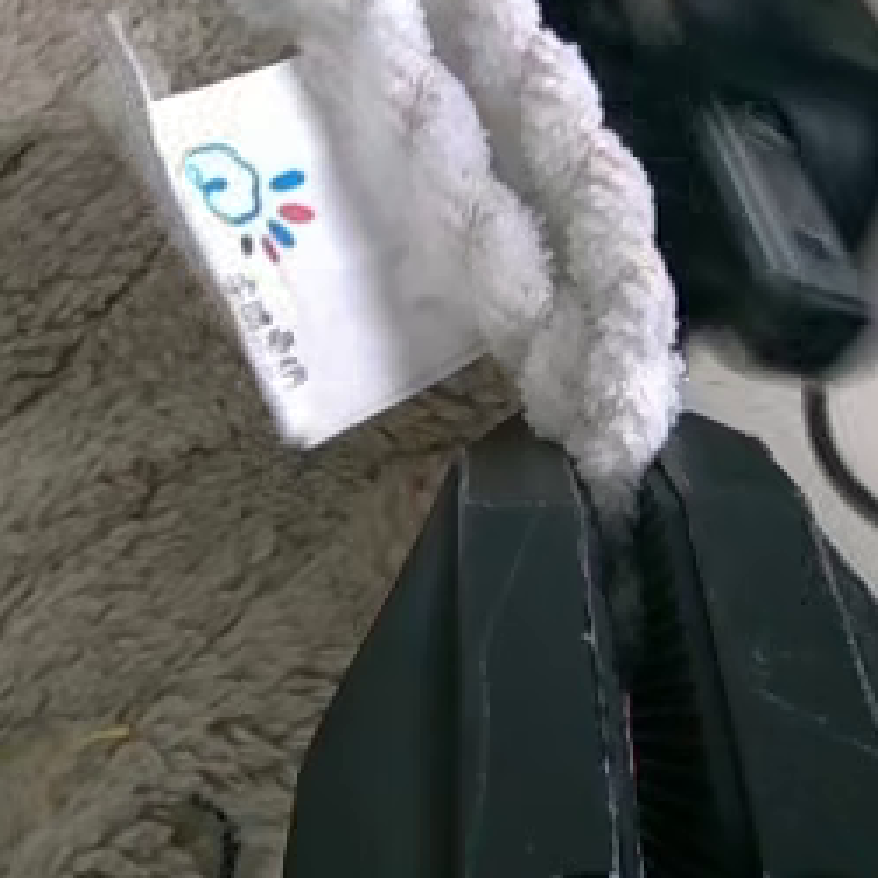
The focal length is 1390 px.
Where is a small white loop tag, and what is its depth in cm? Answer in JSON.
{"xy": [351, 323], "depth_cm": 9.9}
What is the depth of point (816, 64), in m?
0.152
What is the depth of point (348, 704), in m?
0.066
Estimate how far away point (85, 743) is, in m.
0.093
